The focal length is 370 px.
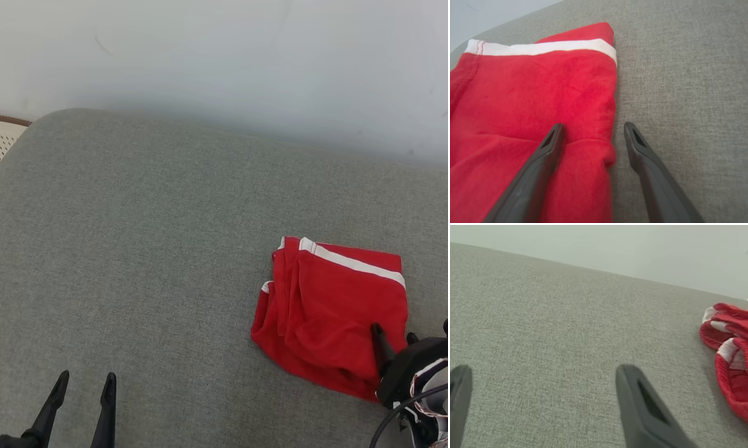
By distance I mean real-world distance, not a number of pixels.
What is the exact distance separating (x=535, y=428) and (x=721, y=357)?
14.7 cm

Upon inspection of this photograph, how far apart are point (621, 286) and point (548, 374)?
0.20 meters

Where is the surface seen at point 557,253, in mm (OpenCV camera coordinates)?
(-72, -142, 619)

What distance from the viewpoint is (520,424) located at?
0.696ft

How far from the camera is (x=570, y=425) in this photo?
0.22 m

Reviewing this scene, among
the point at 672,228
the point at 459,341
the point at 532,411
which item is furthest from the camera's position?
the point at 672,228

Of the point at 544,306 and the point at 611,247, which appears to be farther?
the point at 611,247

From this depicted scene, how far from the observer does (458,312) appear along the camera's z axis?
0.960 ft

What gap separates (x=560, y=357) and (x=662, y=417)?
0.618 ft

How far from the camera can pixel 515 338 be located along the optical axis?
0.28 meters

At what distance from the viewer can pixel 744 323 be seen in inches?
10.78

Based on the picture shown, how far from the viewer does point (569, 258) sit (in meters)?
0.62

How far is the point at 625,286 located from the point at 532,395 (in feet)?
0.77

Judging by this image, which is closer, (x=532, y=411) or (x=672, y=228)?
(x=532, y=411)

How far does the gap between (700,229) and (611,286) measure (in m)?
0.27

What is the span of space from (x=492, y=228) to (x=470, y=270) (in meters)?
0.25

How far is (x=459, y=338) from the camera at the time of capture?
265 mm

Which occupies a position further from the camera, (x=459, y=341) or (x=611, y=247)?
(x=611, y=247)

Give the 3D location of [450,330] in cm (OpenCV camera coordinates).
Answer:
(-11.6, -0.5, 27.0)

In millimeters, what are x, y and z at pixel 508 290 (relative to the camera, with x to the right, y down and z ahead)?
(-89, -45, 347)

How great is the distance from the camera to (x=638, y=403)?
0.09 m

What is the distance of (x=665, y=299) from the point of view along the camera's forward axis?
0.41 metres

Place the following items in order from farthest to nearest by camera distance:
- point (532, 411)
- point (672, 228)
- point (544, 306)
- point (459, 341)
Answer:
point (672, 228), point (544, 306), point (459, 341), point (532, 411)
